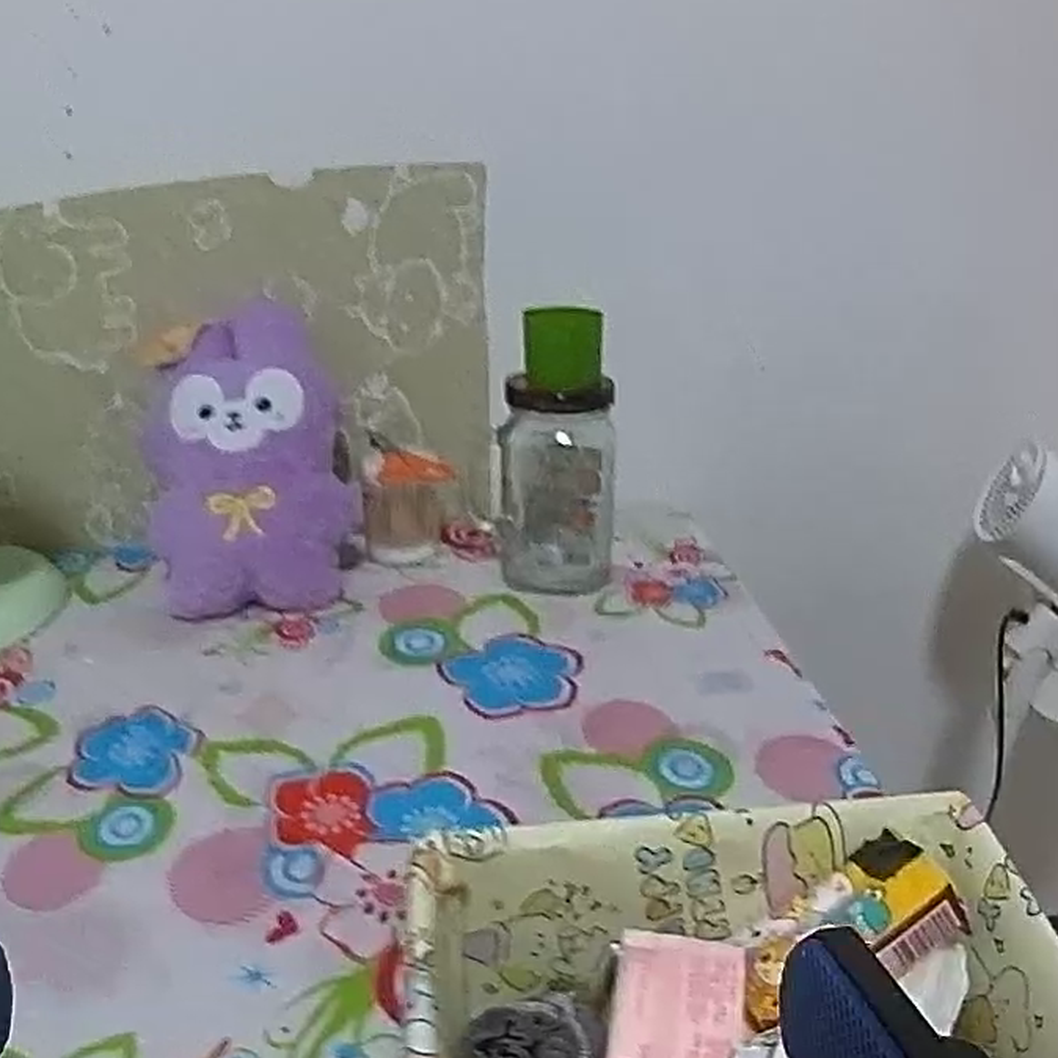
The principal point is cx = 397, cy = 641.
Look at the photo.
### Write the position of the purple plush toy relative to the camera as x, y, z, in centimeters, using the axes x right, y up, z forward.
[-9.8, 12.0, 62.2]

